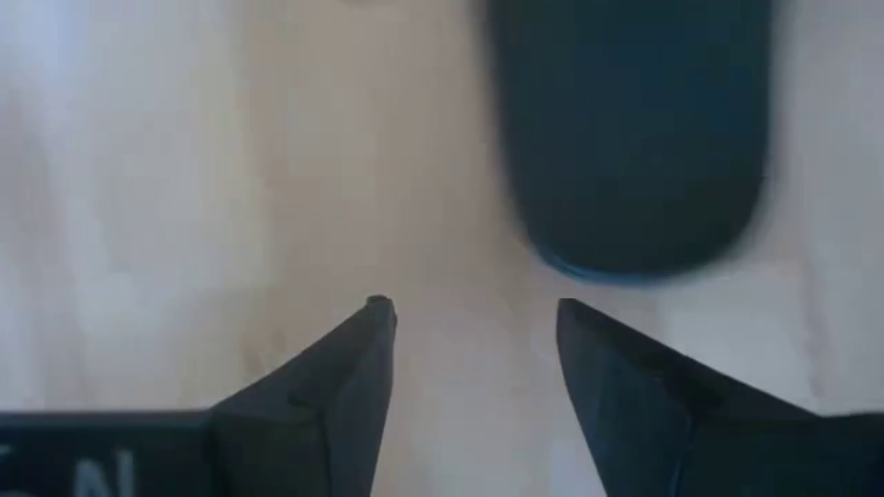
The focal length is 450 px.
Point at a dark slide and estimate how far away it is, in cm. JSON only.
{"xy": [633, 76], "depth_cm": 15.2}
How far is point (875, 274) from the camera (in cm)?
14.5
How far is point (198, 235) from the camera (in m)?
0.186
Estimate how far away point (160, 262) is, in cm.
19.0
